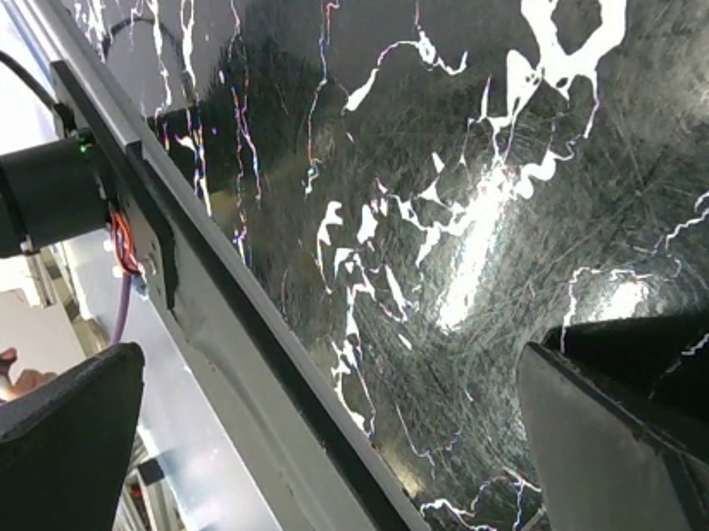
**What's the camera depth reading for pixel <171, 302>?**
~16.3 inches

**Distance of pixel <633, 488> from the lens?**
~3.7 inches

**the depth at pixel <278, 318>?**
~11.2 inches

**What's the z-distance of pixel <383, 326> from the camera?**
~8.1 inches

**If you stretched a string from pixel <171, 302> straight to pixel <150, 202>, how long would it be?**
~2.6 inches

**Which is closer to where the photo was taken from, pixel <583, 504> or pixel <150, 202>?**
pixel <583, 504>

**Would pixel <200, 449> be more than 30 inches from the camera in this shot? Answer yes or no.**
no

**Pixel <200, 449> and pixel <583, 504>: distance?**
~17.8 inches

